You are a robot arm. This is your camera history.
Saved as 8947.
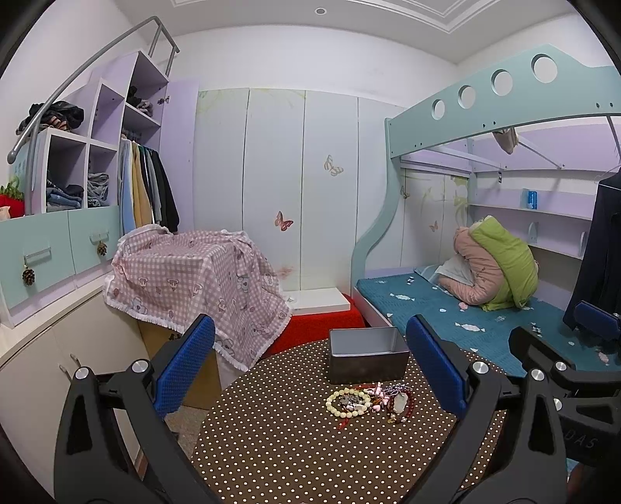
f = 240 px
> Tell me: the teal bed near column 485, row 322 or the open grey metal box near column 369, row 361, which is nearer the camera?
The open grey metal box
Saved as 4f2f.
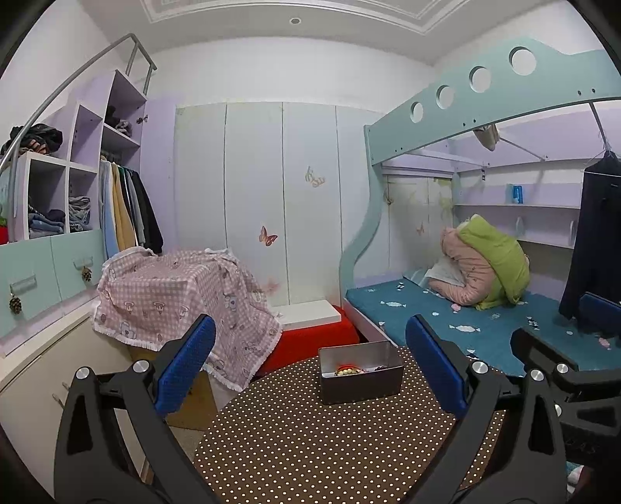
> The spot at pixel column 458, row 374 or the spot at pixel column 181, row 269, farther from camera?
The spot at pixel column 181, row 269
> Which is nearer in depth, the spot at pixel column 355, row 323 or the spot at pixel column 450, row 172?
The spot at pixel column 355, row 323
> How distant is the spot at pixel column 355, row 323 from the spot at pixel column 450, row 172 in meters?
Around 1.56 m
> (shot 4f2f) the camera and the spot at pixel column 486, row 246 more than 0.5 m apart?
Yes
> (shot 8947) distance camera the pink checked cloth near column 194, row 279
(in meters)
Around 0.82 m
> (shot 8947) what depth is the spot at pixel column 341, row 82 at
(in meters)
Around 1.46 m
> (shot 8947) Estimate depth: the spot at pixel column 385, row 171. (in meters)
Around 1.64 m
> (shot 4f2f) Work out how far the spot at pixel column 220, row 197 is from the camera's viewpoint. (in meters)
Around 1.45 m
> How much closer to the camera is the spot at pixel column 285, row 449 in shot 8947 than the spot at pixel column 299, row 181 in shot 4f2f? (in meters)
1.33 m
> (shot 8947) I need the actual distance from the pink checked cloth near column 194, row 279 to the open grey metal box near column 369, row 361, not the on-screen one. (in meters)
Around 0.70 m
